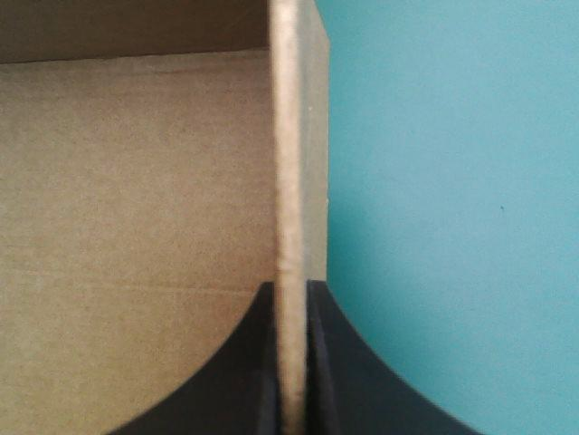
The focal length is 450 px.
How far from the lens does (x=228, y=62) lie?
17.1cm

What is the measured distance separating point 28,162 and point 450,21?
0.288m

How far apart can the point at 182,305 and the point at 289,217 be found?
4.72 inches

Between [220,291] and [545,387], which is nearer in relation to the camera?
[220,291]

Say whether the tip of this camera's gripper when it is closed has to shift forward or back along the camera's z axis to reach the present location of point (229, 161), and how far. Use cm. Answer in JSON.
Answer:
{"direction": "forward", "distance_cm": 5.3}

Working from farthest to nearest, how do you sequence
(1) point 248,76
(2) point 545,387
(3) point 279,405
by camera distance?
1. (2) point 545,387
2. (1) point 248,76
3. (3) point 279,405

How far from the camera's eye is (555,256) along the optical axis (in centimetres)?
27.2

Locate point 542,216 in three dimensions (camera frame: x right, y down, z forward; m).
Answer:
(0.157, 0.012, 0.280)

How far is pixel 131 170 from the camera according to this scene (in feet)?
0.594

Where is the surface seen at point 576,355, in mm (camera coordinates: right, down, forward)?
(164, 91, 257)

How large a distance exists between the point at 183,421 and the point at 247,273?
11.8cm

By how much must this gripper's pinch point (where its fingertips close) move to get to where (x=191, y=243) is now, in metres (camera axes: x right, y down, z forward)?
(-0.041, -0.013, 0.058)

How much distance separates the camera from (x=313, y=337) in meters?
0.091

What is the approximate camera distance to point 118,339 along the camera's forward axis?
185mm

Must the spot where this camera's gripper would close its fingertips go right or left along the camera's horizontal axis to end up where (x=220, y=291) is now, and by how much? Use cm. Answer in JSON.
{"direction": "left", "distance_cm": 2.9}

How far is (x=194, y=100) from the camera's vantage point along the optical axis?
0.572 ft

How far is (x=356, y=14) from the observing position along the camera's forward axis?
0.346 m

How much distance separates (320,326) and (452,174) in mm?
234

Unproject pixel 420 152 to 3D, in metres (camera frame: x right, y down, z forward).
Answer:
(0.090, -0.030, 0.308)

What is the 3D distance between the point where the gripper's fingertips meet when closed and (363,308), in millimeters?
180

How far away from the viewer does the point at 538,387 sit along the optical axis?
0.845ft

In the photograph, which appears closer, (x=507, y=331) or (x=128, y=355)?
(x=128, y=355)

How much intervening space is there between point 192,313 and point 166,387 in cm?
3.3

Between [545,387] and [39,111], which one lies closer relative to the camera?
[39,111]

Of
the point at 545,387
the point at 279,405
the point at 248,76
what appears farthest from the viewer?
the point at 545,387

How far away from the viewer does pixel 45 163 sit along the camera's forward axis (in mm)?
187

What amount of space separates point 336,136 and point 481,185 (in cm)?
10.3
